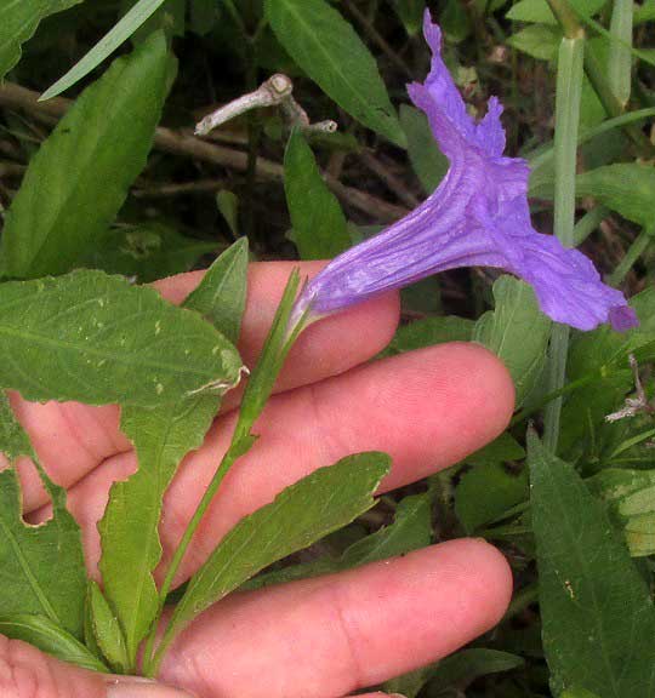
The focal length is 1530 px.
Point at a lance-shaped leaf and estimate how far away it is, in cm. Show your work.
Position in the image: (160, 464)
Edge pixels: (127, 664), (237, 242)
Apparent size = sqrt((237 - 127)^2 + (664 - 242)^2) = 436 px
Actual size ≈ 6.7 cm
Depth = focal length * actual size / apparent size = 1530 * 6.7 / 436 = 23.5 cm
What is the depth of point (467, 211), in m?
0.218
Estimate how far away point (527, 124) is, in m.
0.319
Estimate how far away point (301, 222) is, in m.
0.255
